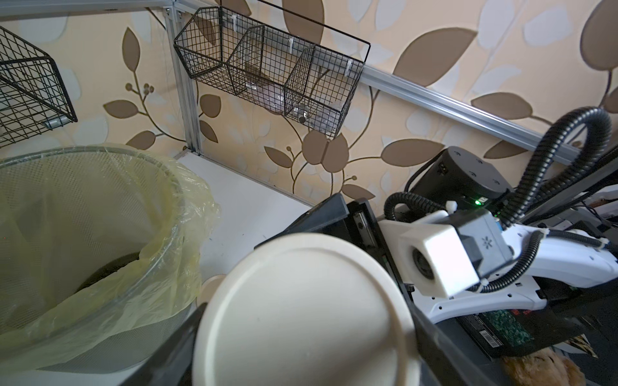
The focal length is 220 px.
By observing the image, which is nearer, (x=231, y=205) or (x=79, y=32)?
(x=79, y=32)

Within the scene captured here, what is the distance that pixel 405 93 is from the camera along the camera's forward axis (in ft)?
1.554

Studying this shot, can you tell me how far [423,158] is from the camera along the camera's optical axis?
568 mm

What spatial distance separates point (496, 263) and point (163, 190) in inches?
15.99

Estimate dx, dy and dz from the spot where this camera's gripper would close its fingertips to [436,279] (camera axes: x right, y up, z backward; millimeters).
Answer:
(74, 3, -30)

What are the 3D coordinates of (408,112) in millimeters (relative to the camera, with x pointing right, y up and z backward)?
(239, 179, -513)

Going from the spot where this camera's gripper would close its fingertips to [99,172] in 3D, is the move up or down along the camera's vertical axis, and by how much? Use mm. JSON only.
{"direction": "up", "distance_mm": 80}

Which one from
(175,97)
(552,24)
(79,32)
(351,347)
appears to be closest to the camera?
(351,347)

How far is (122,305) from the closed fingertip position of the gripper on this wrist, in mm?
231

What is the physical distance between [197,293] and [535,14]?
27.13 inches

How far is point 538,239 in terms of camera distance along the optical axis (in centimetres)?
20.1

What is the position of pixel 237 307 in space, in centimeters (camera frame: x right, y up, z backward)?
(-2.6, -3.9, -7.8)

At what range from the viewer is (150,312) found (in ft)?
0.828

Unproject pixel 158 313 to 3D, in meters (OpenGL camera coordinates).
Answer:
(-0.184, -0.139, -0.265)

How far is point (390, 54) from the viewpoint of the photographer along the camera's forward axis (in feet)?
1.501

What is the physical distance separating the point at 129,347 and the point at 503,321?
2.479ft

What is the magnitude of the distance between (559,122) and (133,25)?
2.383 ft

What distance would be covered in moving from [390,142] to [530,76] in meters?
0.275

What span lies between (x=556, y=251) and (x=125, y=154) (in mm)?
557

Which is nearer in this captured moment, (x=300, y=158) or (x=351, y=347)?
(x=351, y=347)

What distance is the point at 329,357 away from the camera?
79 millimetres

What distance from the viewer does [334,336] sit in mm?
80

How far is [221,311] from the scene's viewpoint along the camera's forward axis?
77 mm

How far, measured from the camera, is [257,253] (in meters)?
0.082

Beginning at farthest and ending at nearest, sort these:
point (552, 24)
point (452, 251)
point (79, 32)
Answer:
point (79, 32), point (552, 24), point (452, 251)

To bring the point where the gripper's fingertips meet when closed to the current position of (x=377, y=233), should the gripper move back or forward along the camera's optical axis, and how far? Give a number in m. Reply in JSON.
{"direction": "forward", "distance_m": 0.098}

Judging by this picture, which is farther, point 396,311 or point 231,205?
point 231,205
